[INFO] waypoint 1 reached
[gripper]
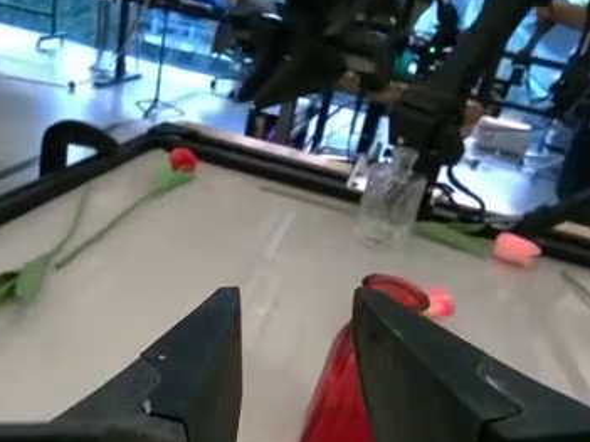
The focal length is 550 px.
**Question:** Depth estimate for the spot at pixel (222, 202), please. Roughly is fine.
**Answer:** 25 inches

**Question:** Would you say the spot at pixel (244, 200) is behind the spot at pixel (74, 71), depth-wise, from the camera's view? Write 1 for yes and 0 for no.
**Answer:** 0

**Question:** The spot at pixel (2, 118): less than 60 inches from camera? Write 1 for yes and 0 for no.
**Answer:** 0

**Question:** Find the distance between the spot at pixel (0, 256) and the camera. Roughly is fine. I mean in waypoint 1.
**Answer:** 17 inches

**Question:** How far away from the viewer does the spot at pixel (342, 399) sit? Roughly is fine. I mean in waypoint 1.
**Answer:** 12 inches

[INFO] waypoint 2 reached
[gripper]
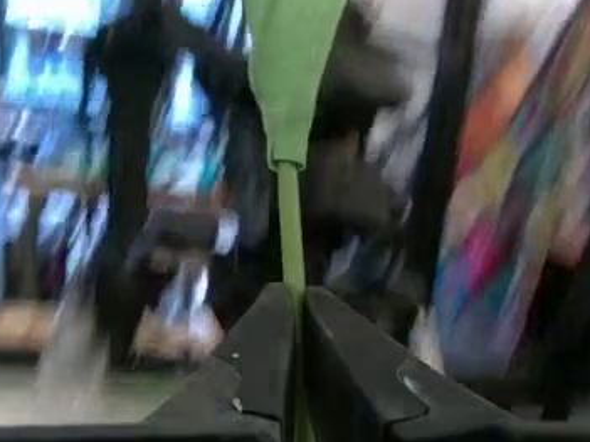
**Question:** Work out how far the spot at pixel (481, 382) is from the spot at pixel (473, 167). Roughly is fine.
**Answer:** 103 inches

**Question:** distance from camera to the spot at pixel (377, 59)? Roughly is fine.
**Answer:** 13 inches

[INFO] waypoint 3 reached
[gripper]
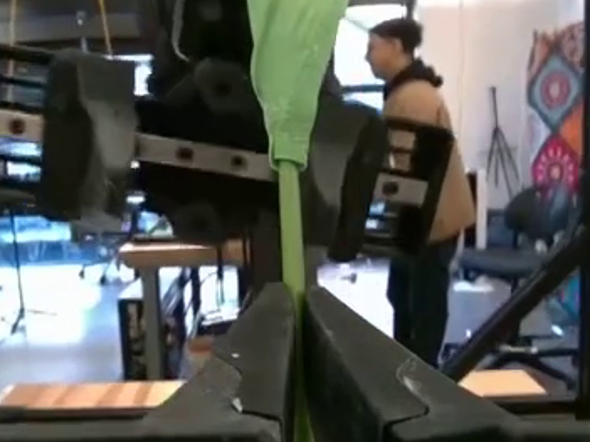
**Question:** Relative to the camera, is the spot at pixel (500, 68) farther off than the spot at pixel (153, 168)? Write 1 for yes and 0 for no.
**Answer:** 1

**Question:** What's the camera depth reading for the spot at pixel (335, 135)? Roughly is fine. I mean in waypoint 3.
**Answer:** 7 inches

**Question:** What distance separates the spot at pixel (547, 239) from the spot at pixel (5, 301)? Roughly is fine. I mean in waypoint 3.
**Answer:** 148 inches

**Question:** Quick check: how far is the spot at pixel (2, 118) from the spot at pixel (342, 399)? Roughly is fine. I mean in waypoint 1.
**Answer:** 136 inches

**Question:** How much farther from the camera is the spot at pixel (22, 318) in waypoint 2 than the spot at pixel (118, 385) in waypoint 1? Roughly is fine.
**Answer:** 27 inches

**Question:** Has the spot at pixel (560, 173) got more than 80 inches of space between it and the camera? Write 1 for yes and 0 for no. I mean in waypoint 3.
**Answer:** 1

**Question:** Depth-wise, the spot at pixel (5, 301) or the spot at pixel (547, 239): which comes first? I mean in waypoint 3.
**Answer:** the spot at pixel (547, 239)

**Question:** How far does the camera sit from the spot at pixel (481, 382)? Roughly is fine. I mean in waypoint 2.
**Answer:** 29 inches

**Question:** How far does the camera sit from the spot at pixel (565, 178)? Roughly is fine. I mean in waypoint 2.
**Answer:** 102 inches

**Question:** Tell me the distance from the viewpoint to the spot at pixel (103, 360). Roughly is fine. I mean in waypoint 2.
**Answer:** 24 inches

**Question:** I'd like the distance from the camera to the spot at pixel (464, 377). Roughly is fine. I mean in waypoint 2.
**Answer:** 29 inches

